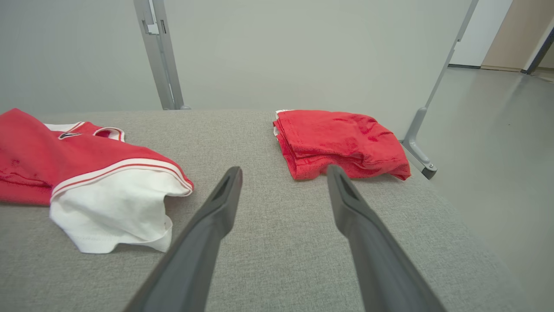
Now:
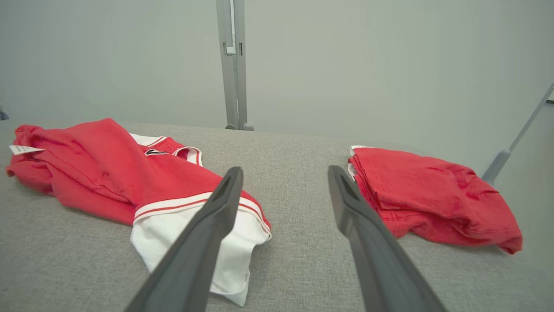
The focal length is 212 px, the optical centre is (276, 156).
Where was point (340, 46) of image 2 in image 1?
[265, 20]
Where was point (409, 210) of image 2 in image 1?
[318, 155]
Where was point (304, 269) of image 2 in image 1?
hidden
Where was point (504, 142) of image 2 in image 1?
[419, 100]
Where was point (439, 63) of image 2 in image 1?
[355, 33]
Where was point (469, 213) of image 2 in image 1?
[362, 149]
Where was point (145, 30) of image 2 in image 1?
[51, 13]
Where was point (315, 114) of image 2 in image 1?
[252, 90]
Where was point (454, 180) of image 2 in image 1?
[356, 127]
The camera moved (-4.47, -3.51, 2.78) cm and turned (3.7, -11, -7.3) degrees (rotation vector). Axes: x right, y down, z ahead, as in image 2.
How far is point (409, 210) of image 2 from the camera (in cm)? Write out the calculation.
In image 1: (318, 155)
Lens distortion: small
Without the rotation = (318, 155) rotated by (-3.7, 11, 7.3) degrees = (361, 177)
Shift in x = 361 - 409 = -48 px
Pixels from centre = 361 - 276 = 85 px
Depth = (focal length * move right - pixels from centre * move ahead) / shift = (212 * (-4.47) - 85 * 2.78) / (-48) = (-947.64 - 236.3) / (-48) = -1183.94 / (-48) = 24.7 cm
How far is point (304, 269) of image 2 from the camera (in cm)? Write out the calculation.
In image 1: hidden, so can't triangulate
Depth: about 20.4 cm
